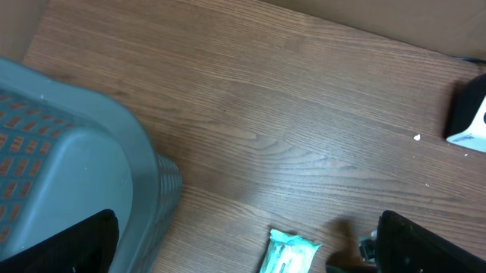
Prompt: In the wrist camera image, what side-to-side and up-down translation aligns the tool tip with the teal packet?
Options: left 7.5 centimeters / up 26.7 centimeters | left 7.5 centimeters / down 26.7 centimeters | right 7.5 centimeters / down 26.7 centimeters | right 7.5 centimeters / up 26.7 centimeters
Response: right 7.5 centimeters / down 26.7 centimeters

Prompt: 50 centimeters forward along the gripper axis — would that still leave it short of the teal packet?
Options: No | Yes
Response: No

